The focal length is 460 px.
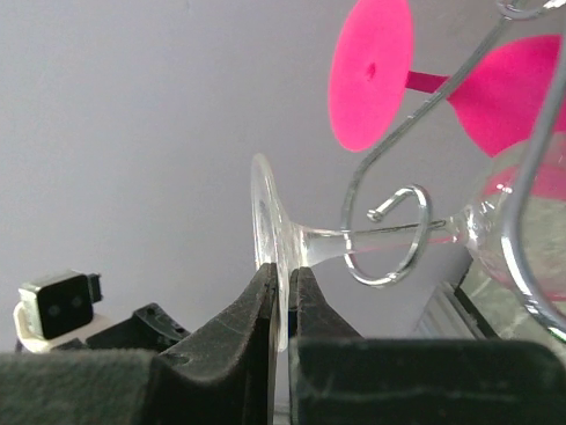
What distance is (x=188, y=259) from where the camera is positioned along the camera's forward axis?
630mm

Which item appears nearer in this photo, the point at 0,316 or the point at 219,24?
the point at 219,24

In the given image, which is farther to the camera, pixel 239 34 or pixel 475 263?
pixel 475 263

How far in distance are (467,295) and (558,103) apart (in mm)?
594

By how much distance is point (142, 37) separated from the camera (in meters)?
0.510

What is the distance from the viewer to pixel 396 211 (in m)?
0.632

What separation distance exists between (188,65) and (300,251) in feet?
1.389

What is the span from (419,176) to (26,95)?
49.0 centimetres

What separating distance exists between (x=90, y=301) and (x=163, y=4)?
0.328m

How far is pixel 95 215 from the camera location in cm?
59.0

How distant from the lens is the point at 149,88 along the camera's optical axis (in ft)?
1.750

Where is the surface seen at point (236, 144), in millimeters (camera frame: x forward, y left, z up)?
(570, 57, 85)

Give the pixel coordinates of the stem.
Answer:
[384, 233]

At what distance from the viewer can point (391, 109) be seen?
7.36 inches

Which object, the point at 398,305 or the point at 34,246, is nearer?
the point at 34,246

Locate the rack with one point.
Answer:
(523,176)

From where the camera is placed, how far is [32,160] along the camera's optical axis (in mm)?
553

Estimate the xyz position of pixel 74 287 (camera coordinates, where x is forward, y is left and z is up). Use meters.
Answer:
(0.343, 0.154, -0.056)

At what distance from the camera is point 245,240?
0.627m
